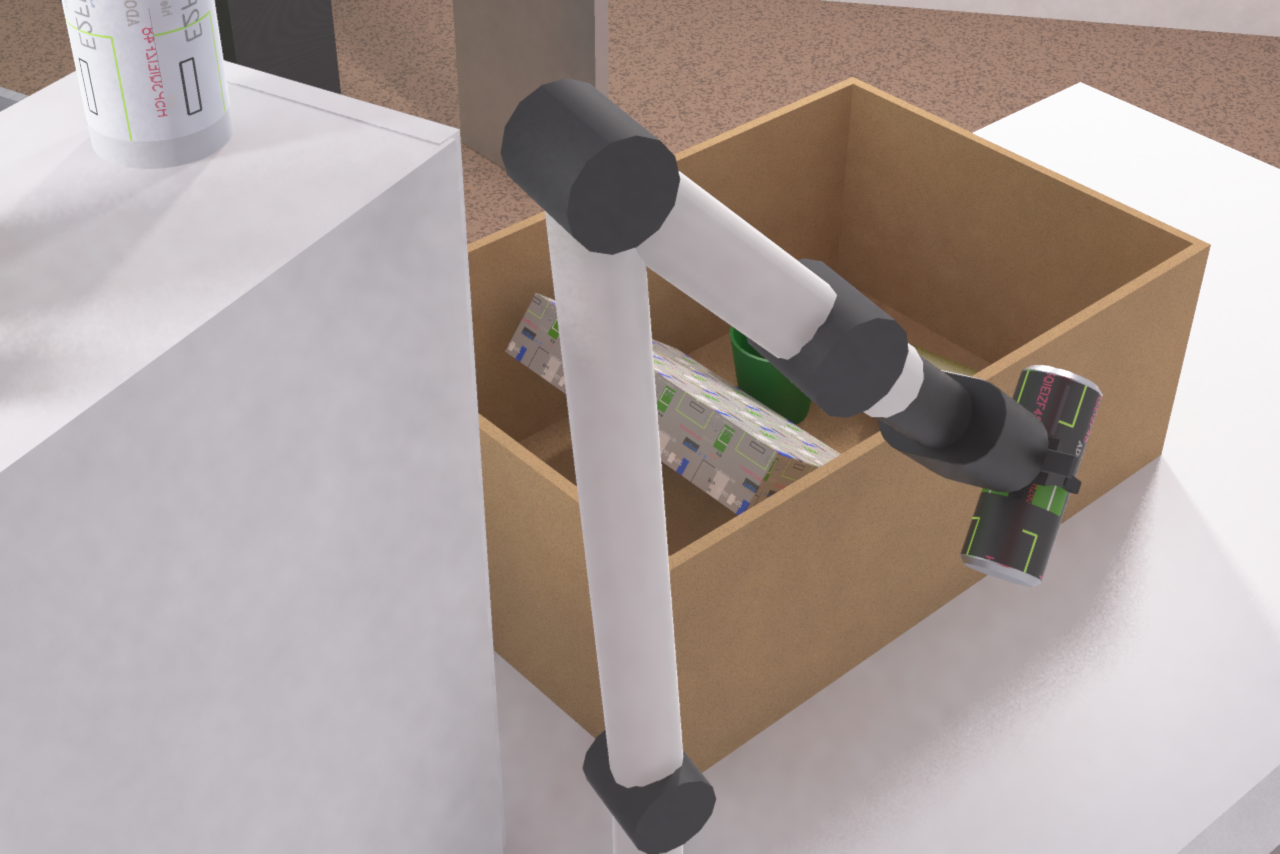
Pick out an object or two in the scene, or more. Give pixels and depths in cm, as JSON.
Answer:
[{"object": "can", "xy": [1032, 510], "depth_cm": 109.9}]

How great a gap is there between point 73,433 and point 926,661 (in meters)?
0.83

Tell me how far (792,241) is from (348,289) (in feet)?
3.07

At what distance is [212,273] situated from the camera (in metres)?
0.79

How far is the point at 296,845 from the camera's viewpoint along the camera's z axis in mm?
966

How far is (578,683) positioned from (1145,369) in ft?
1.81

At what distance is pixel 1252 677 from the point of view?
4.472 feet

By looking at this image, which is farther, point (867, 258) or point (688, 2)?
point (688, 2)

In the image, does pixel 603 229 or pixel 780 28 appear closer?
pixel 603 229

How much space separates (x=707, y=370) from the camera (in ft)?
5.21

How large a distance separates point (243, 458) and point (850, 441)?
2.831 ft

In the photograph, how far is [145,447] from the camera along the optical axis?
0.75 metres

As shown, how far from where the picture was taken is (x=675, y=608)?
45.54 inches

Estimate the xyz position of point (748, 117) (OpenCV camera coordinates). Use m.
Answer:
(0.244, -0.695, 3.971)

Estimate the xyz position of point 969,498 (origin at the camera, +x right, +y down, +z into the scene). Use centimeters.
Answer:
(25.5, 5.5, 136.7)

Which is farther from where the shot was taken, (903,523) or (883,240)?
(883,240)

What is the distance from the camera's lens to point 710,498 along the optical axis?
1.53 metres

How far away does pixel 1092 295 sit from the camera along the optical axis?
5.096ft
